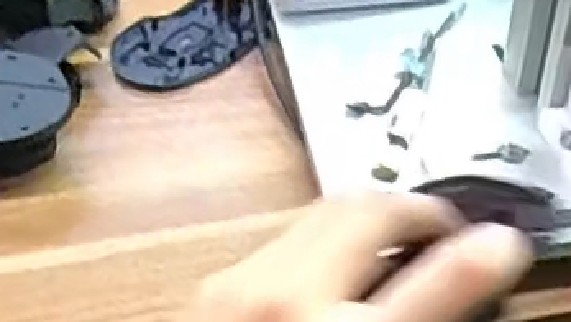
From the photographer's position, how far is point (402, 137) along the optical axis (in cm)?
47.6

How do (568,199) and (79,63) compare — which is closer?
(568,199)

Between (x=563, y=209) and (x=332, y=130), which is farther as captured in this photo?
(x=332, y=130)

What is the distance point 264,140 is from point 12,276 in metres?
0.154

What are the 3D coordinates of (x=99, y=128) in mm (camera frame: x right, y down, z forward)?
(-104, -18, 528)

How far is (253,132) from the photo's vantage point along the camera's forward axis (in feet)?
1.715

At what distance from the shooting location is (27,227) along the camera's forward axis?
47.2cm

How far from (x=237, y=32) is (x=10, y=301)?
9.59 inches

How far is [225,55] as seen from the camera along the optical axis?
1.903 feet

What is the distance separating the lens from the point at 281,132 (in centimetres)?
52.3

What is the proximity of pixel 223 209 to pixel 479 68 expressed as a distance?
16.4 cm

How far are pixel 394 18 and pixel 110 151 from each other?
7.32 inches

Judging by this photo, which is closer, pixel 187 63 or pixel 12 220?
pixel 12 220

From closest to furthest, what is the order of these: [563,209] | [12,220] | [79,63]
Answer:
1. [563,209]
2. [12,220]
3. [79,63]

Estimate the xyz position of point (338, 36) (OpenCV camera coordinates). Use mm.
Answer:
(31, -73, 560)

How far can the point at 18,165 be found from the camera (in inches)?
19.70

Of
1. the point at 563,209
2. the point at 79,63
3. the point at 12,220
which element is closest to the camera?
the point at 563,209

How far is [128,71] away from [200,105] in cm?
5.7

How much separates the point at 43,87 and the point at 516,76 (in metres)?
0.250

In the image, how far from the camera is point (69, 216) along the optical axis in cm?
47.9

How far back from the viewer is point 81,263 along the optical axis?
45.2 cm

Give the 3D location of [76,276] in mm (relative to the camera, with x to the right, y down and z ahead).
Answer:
(-99, 55, 446)

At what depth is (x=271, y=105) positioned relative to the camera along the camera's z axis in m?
0.541
